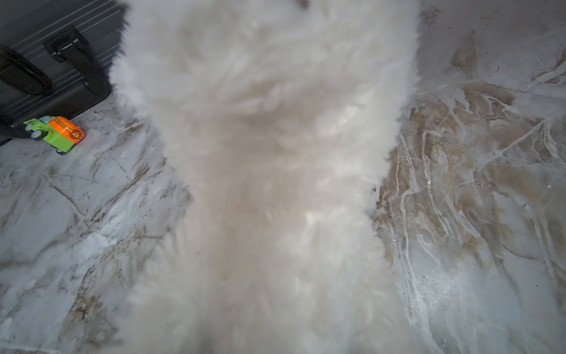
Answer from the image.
At what distance from the camera does the point at (x=100, y=314) appear, in meters?
=> 0.181 meters.
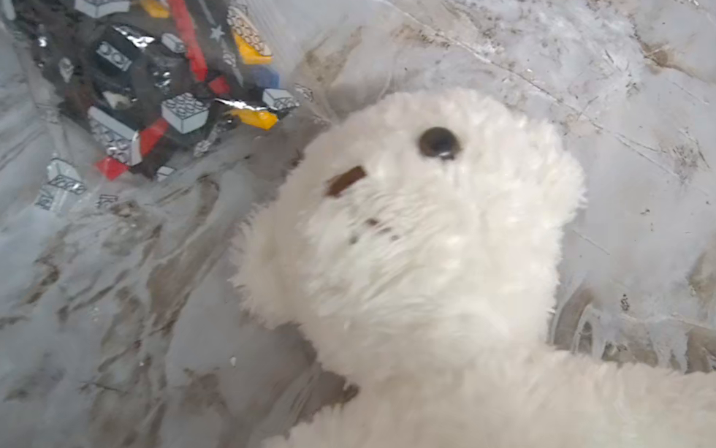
At what distance from the camera does the point at (x=532, y=397) appear, in meters?
=> 0.145 meters.
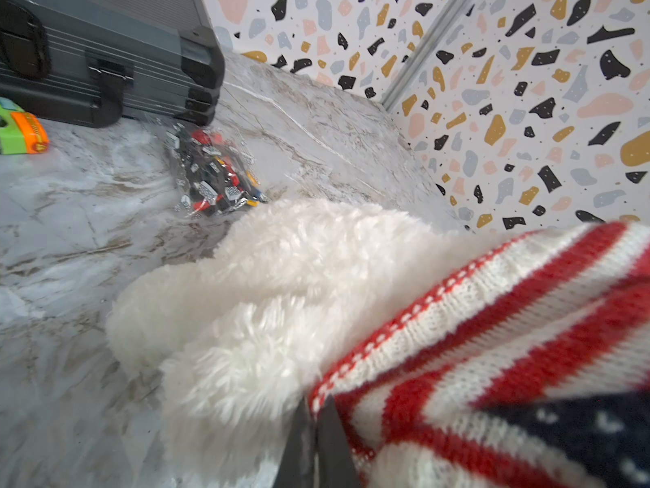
At what distance from the camera does the point at (x=389, y=432) appear, in meters?
=> 0.081 meters.
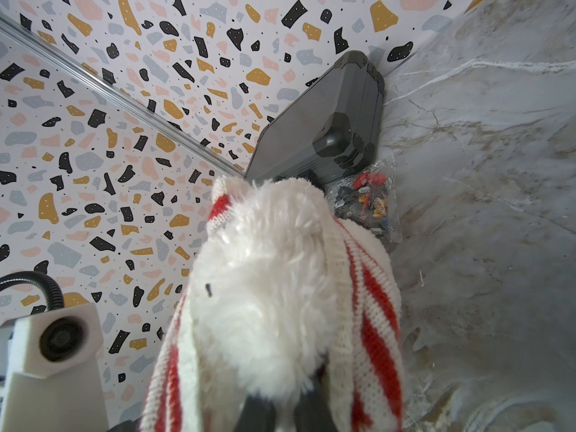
At what distance from the camera does the point at (x=21, y=233) appear, in meters?
=> 0.575 meters.
